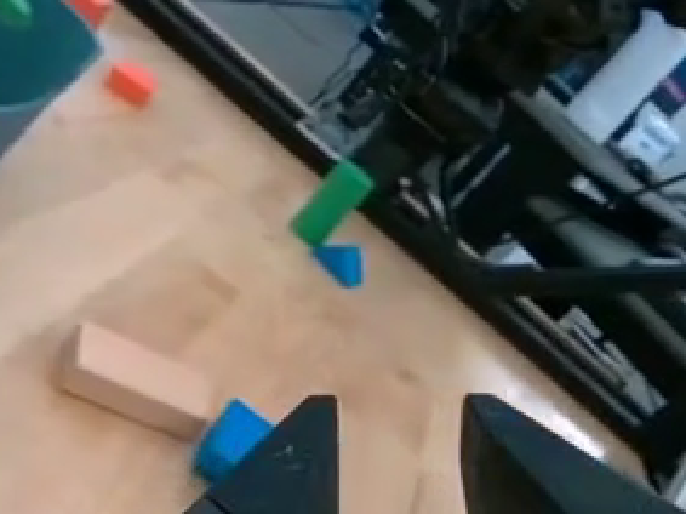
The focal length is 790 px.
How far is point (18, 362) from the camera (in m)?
0.29
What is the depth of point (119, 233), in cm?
41.4
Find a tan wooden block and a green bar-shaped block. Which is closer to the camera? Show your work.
Tan wooden block: pixel (122, 377), depth ~ 30.6 cm
Green bar-shaped block: pixel (338, 200), depth ~ 56.2 cm
Compare the depths: 30.6 < 56.2
Closer to the camera: tan wooden block
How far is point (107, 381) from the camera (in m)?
0.30
